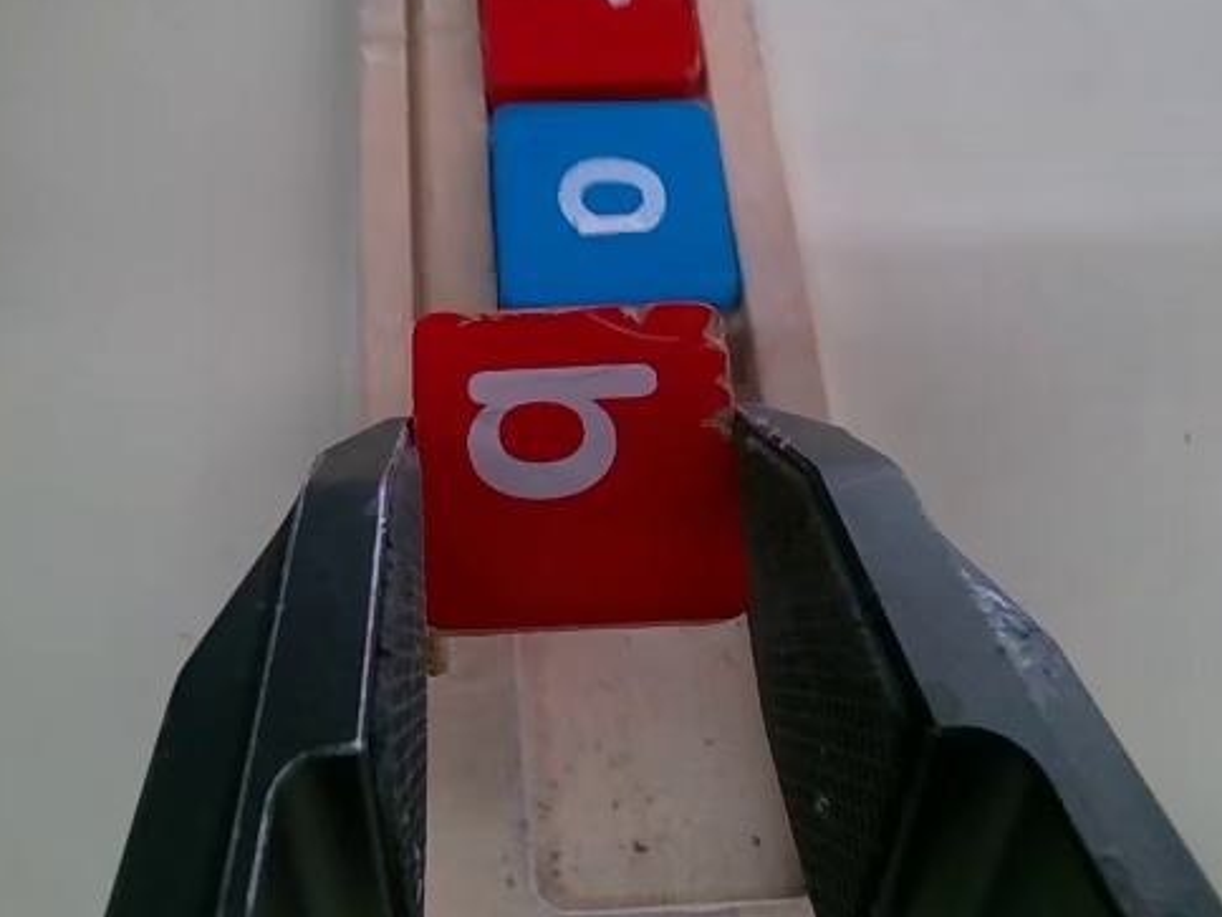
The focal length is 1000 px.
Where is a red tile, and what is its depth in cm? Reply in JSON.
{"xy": [566, 425], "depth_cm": 10.0}
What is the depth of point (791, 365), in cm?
13.3
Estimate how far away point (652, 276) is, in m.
0.13
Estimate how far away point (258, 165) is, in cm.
15.1
